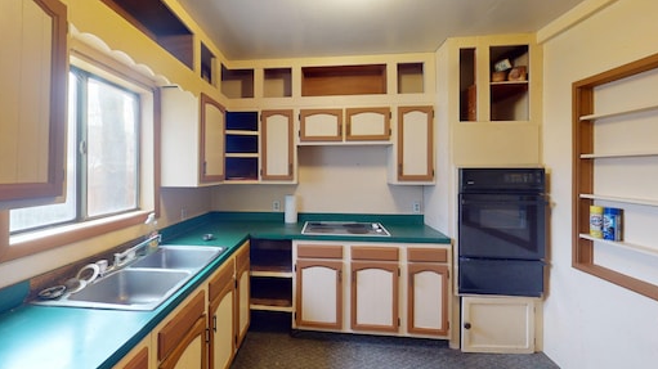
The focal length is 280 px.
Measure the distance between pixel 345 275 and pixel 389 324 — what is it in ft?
1.61

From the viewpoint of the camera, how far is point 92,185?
4.85ft

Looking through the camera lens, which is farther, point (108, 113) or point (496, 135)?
point (496, 135)

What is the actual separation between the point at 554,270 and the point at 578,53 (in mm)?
1466

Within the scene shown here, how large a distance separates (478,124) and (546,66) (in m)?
0.62

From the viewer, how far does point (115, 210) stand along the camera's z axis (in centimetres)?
167

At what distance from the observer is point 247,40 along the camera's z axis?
212 cm

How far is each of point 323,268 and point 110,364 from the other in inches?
64.0

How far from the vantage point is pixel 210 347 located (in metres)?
1.52

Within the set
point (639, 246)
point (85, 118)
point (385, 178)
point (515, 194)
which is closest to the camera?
point (85, 118)

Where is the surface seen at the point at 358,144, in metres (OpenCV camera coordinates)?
(0.24, -0.37, 2.57)

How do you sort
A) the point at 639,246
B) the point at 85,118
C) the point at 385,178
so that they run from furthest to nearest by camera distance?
the point at 385,178 > the point at 639,246 > the point at 85,118

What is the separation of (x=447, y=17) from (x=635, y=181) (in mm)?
1413

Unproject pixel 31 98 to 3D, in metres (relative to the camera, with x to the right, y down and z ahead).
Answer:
(-0.84, -0.24, 0.70)

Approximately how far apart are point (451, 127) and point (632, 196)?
102 centimetres

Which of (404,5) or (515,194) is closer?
(404,5)

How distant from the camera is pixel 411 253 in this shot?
229cm

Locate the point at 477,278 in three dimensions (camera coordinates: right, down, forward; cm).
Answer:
(105, 67, 223)

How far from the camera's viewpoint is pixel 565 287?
6.96 feet

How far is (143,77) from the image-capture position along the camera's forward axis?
5.58 feet

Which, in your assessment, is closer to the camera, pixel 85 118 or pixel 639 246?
pixel 85 118

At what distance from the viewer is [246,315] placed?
2.23 metres

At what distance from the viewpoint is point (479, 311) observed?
229 cm
